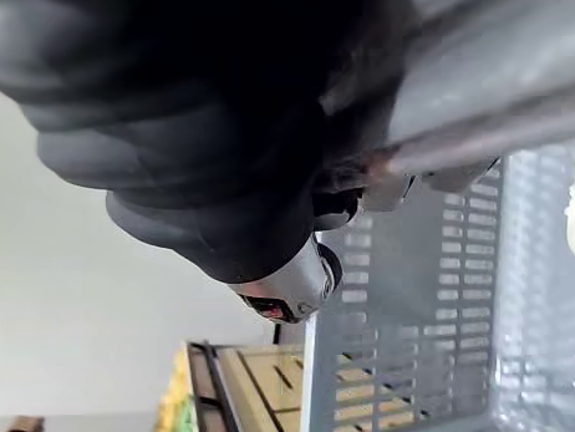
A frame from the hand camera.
### Can you tell how far pixel (544, 379) is from the camera?
About 26.6cm.

### Is pixel (504, 290) nearer the camera than pixel (163, 202), or is it the reverse?
Pixel (163, 202).

### Is it more than 20cm from the camera to pixel (436, 258)? (Y/N)
Y.

### How much further from the camera does pixel (336, 278) appear to be than pixel (383, 132)?
About 6.1cm.

### Range to pixel (334, 107)?
About 7.7cm.

